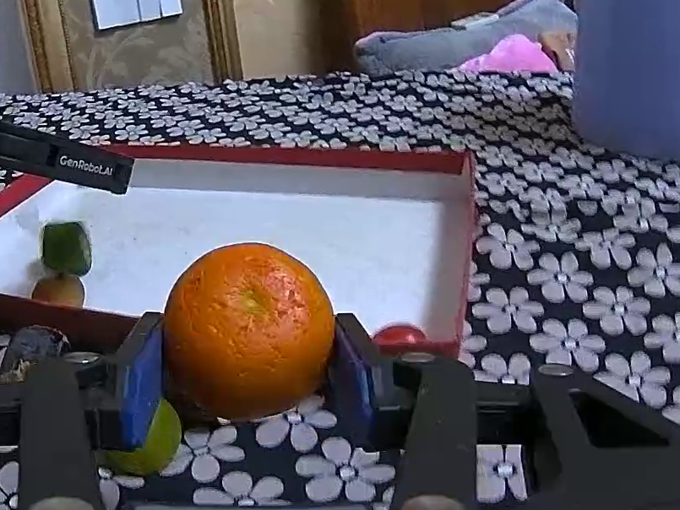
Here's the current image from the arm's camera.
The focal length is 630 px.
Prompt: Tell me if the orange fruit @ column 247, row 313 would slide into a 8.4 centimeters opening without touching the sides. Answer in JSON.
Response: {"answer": true}

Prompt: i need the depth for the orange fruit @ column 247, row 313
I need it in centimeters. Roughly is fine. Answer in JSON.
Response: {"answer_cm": 12}

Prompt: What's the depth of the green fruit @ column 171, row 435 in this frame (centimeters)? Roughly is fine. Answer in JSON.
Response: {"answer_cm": 23}

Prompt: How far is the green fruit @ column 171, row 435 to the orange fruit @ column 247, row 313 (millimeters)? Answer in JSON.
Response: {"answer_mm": 134}

